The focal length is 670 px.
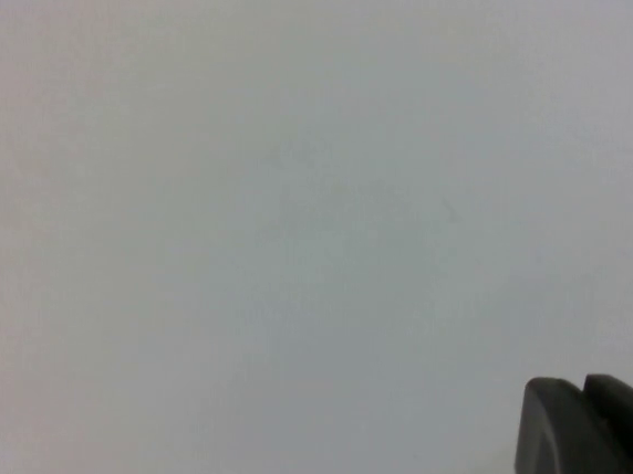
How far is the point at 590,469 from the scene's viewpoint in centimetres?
8.3

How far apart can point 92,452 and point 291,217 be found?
0.966 feet

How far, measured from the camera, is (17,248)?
0.532 meters

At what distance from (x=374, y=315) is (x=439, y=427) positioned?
0.154 m

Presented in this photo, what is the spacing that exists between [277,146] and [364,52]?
0.316 ft

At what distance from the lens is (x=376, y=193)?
1.823ft

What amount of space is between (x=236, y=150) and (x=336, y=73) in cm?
9.7

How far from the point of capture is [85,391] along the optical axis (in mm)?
594

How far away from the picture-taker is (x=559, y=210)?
590 mm

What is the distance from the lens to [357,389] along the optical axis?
63.5 centimetres

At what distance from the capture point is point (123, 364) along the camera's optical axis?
589mm

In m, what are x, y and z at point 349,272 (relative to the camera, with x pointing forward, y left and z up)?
(0.583, -0.028, -0.031)

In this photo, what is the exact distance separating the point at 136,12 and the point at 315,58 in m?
0.129

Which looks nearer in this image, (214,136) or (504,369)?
(214,136)

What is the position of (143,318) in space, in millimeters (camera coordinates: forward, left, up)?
(573, 147, -70)

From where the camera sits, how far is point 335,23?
0.493 metres

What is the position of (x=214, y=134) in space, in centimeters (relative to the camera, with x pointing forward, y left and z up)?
(51.6, 7.8, 7.9)

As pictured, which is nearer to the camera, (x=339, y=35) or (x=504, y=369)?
(x=339, y=35)

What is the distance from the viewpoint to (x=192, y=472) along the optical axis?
0.651 meters

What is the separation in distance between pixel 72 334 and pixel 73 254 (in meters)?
0.075
